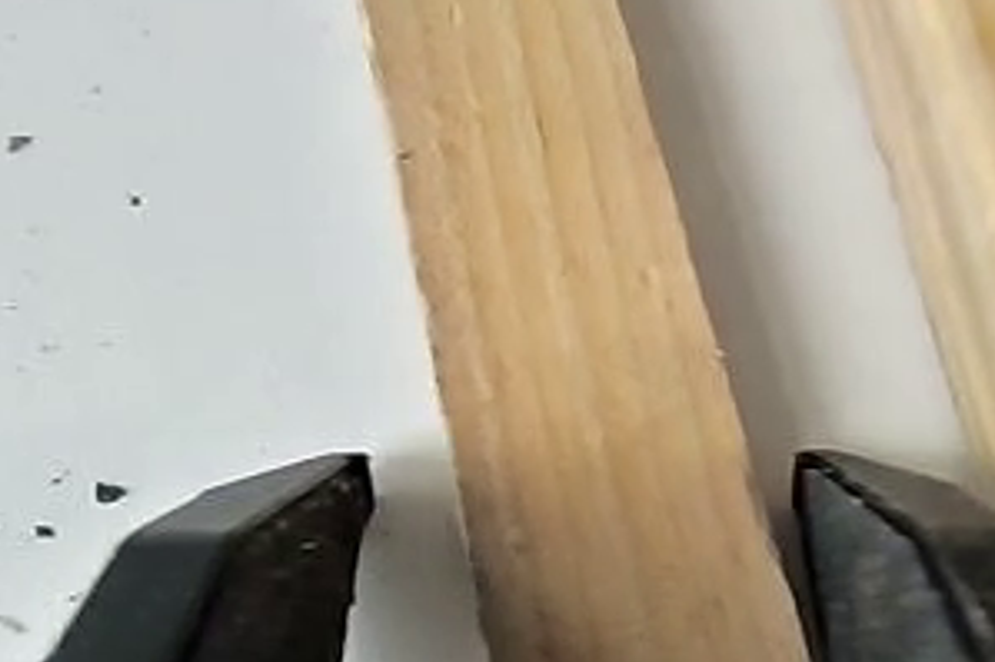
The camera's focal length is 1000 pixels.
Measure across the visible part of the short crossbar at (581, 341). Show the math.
Actual span ≈ 2.7 cm
Edges: (438, 369), (706, 317)
Span in pixels = √((706 - 438)² + (369 - 317)²) = 273 px
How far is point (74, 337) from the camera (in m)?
0.11
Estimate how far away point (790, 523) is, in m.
0.11
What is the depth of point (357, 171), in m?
0.12
